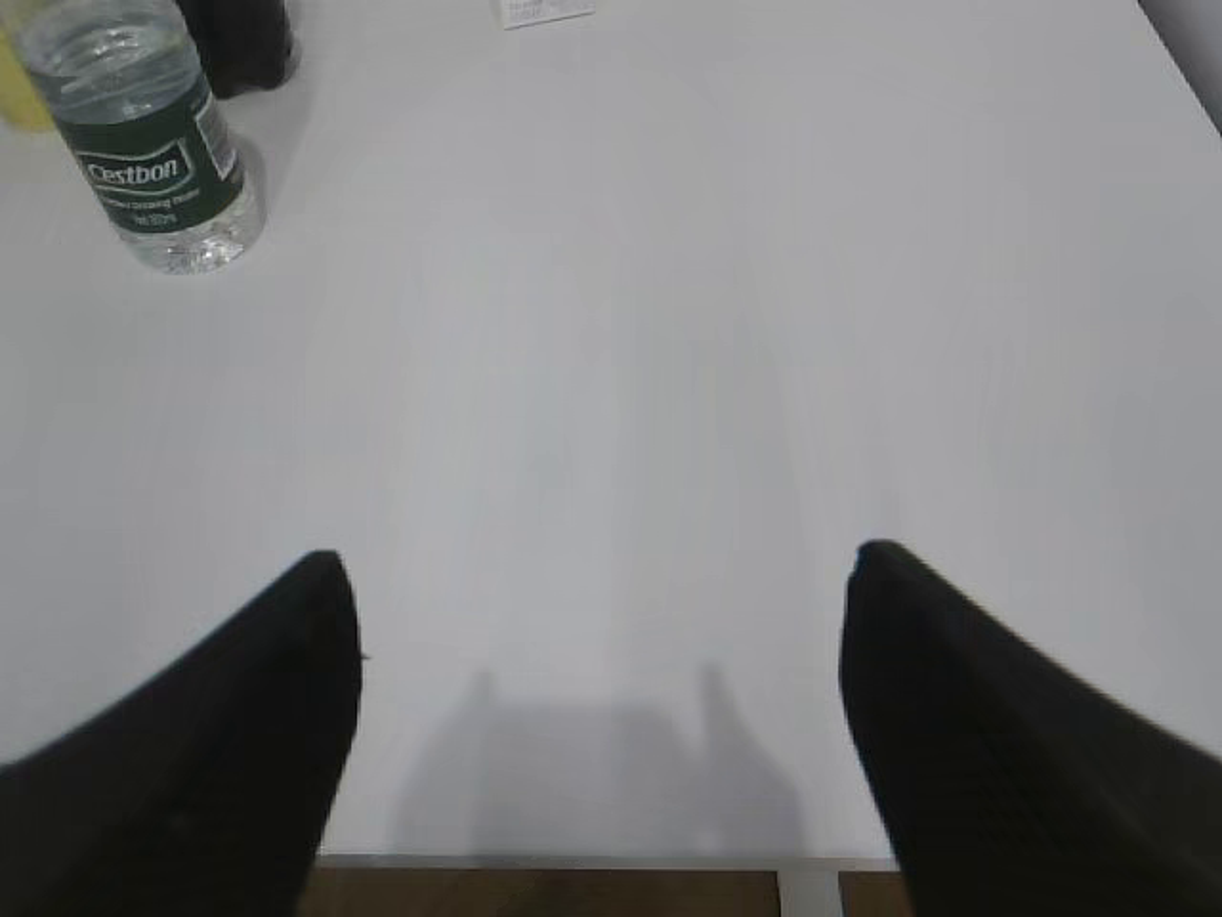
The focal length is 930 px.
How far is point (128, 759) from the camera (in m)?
0.075
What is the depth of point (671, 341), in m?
0.355
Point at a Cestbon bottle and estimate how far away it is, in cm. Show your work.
Pixel: (151, 144)
Edges: (73, 153), (211, 89)
Apparent size = √((211 − 73)² + (153 − 89)²) = 152 px
Real size ≈ 5.3 cm
Depth = focal length × real size / apparent size = 930 × 5.3 / 152 = 32.4 cm
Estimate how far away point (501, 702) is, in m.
0.276
